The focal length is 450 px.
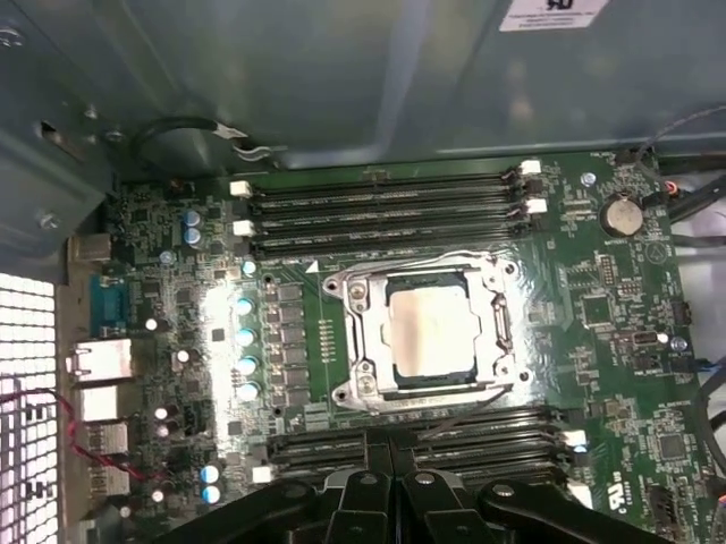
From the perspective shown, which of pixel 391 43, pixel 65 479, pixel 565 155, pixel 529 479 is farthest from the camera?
pixel 565 155

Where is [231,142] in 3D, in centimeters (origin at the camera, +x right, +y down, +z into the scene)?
(-5.9, -6.2, 20.6)

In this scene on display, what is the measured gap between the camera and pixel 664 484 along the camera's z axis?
0.229 meters

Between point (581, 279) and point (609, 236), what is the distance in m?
0.030

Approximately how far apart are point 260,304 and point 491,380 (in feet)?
0.402

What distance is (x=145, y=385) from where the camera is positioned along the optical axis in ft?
0.720

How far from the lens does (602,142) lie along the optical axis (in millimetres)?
244

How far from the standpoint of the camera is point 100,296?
21.5 cm

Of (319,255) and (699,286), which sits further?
(699,286)

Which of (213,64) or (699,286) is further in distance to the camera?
(699,286)

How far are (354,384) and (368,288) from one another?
48 mm

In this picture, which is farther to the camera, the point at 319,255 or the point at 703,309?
the point at 703,309

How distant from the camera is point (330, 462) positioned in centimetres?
21.7

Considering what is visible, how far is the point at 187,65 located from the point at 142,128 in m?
0.045

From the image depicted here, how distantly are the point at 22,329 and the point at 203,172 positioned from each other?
0.354ft

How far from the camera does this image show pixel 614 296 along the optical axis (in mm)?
241

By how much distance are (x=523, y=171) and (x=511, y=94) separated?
53 millimetres

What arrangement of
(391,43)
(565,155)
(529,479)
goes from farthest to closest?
(565,155) > (529,479) > (391,43)

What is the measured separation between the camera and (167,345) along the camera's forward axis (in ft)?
0.732

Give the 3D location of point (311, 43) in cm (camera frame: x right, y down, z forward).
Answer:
(-1.6, -7.6, 14.6)

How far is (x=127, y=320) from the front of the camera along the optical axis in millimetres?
223

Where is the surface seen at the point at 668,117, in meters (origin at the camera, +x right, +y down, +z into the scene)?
(0.153, -0.079, 0.221)

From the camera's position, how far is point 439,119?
0.203m
